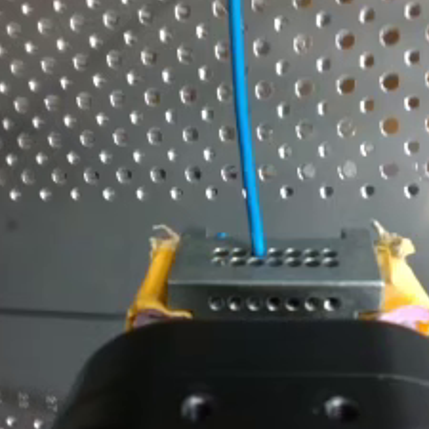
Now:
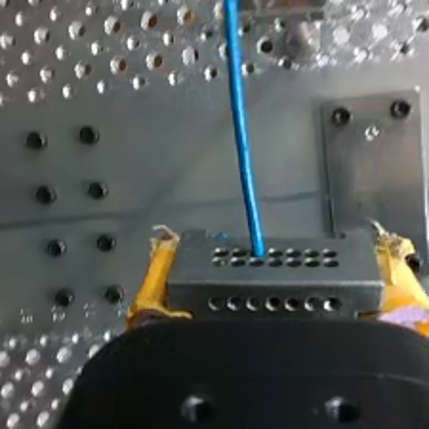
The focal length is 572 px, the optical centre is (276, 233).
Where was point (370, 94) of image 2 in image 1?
out of view
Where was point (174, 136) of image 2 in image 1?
out of view
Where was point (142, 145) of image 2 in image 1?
out of view
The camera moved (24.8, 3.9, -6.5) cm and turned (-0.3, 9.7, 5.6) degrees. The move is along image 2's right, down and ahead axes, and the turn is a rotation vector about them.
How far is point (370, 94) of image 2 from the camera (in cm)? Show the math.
Match in image 1: out of view, so can't triangulate
Depth by eye ~ 31.8 cm
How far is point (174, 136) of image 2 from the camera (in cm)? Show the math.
Match in image 1: out of view, so can't triangulate
Depth by eye ~ 33.7 cm
